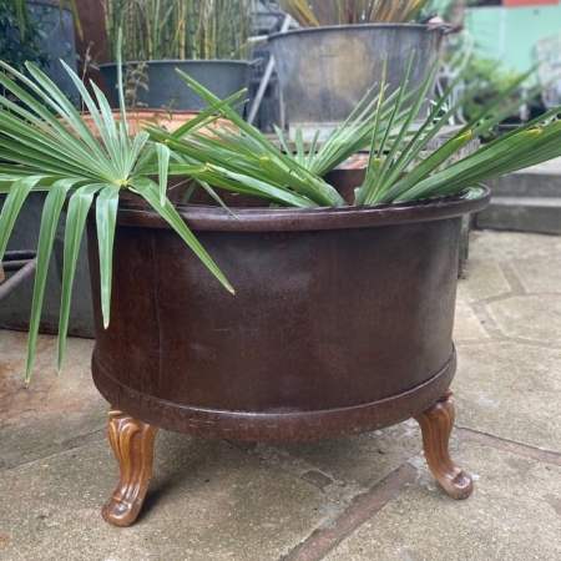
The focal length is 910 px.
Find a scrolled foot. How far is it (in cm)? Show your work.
Pixel: (130, 465)
Endpoints: (125, 525), (132, 418)
Size in the image = √((132 − 125)² + (525 − 418)²) = 107 px
True size ≈ 17.1 cm
Depth = focal length × true size ÷ size in the image = 910 × 17.1 ÷ 107 = 145.4 cm
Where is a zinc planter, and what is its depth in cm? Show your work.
Pixel: (279, 328)
Endpoints: (92, 358), (451, 302)
Size in the image = √((451 − 92)² + (358 − 302)²) = 363 px
True size ≈ 53.2 cm
Depth = focal length × true size ÷ size in the image = 910 × 53.2 ÷ 363 = 133.4 cm
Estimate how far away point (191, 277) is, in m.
1.300
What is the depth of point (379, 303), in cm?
133.1
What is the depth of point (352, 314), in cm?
131.7
